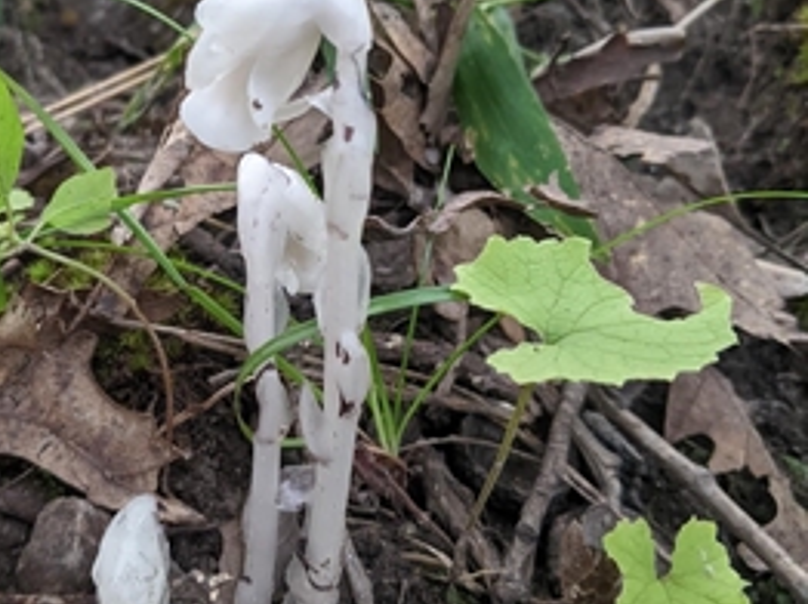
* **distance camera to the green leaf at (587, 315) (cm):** 25.9
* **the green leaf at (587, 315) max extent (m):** 0.038
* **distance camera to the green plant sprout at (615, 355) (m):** 0.248
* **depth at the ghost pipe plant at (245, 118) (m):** 0.235
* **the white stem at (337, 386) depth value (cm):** 24.1
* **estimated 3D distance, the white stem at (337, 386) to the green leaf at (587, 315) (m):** 0.041
